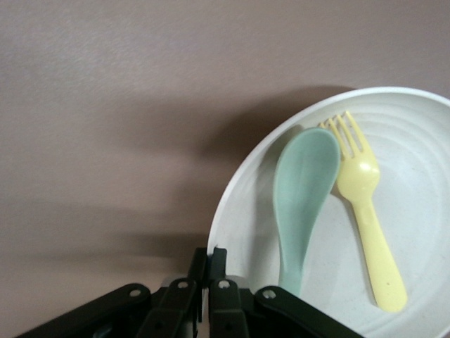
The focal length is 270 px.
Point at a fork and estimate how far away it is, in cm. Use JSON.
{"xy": [358, 176], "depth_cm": 16.3}
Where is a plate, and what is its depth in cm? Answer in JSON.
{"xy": [403, 122], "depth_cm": 16.5}
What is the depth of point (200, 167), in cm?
16.8
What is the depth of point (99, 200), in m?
0.165
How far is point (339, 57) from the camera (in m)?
0.162
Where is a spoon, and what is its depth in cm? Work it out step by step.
Pixel: (306, 169)
Endpoints: (280, 255), (320, 128)
Size in pixels = √((320 - 280)² + (255 - 128)²) = 133 px
Real size ≈ 7.7 cm
Distance = focal length · real size / size in pixels = 270 · 7.7 / 133 = 15.6 cm
